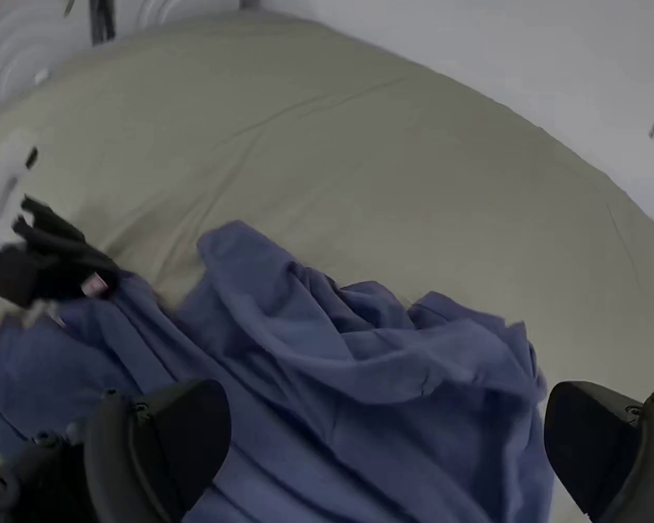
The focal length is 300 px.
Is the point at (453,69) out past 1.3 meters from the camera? no
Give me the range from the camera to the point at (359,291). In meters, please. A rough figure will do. It's 0.21 meters away.
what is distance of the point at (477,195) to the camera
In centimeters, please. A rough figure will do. Close to 30 centimeters.
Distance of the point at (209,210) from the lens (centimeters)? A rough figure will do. Roughly 25 centimeters.
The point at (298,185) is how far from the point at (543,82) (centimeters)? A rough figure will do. Best guess: 76 centimeters.
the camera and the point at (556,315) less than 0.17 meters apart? no
